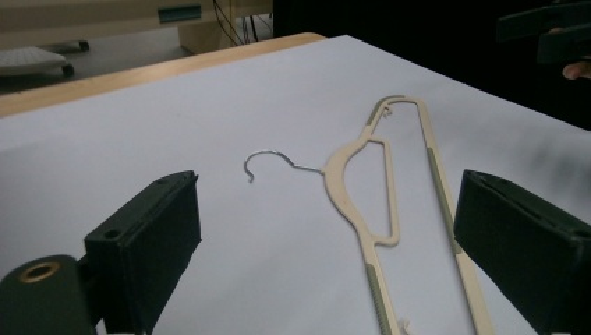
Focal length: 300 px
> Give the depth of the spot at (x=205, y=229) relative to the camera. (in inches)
9.6 inches
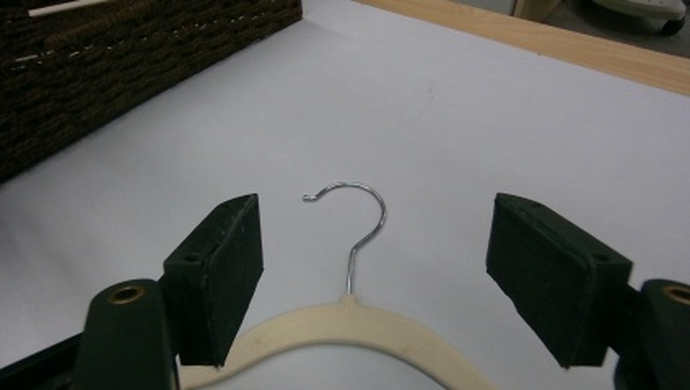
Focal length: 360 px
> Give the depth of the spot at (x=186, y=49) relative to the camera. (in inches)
11.9 inches
